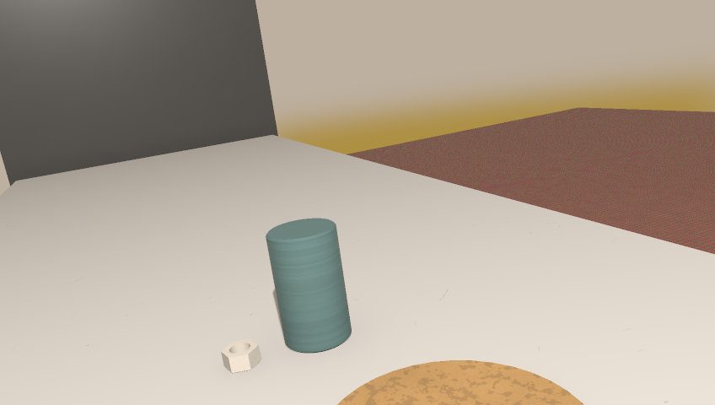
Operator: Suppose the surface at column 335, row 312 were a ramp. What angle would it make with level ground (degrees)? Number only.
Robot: 90
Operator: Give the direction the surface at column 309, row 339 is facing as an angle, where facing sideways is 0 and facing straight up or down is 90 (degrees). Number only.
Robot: 0
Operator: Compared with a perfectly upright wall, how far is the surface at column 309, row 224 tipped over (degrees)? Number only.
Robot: 90
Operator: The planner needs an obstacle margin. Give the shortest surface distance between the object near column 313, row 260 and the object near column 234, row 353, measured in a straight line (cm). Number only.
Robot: 1.5
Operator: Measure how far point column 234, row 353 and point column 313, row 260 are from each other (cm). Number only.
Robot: 5.9
